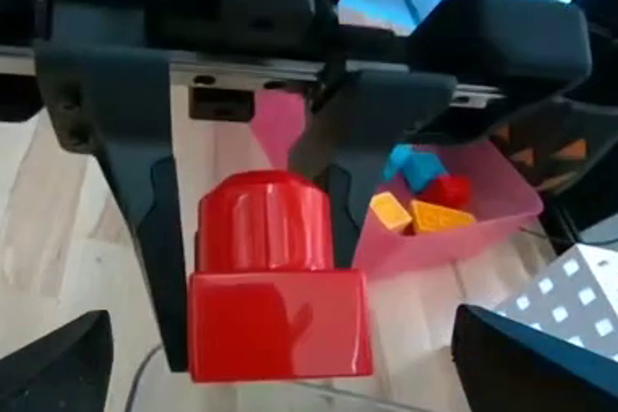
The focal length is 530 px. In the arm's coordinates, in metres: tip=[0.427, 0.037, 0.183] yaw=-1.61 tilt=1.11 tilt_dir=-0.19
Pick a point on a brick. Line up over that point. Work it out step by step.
Brick: at (274, 284)
Where the gripper would land: (298, 339)
Error right in the image ≈ -0.011 m
Error up in the image ≈ -0.002 m
Image right, in the arm's axes = (cos(yaw), sin(yaw)) = (cos(-1.61), sin(-1.61)) = (-0.039, -0.999)
Image up, in the arm's axes = (-sin(yaw), cos(yaw)) = (0.999, -0.039)
Move = error right · image right + error up · image up = -0.011 · (-0.039, -0.999) + (-0.002) · (0.999, -0.039) = (-0.002, 0.011) m
Target = tip + move = (0.427, 0.037) + (-0.002, 0.011) = (0.425, 0.048) m
Length of the move = √((-0.002)² + 0.011²) = 0.011 m
Lined up before moving (within 0.02 m)? 0.011 < 0.02, so yes
